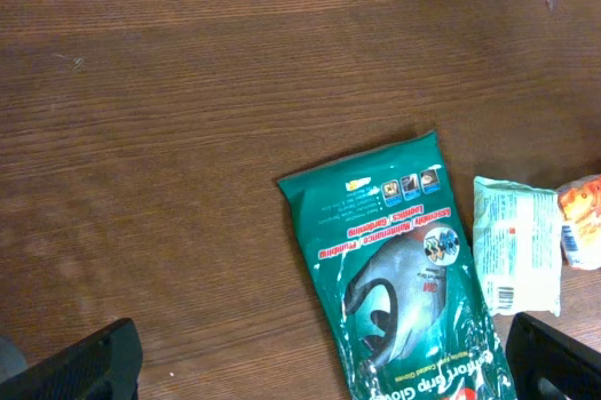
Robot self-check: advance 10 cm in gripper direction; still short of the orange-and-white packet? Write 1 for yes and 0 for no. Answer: 1
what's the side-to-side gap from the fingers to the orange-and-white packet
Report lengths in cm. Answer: right by 23.9
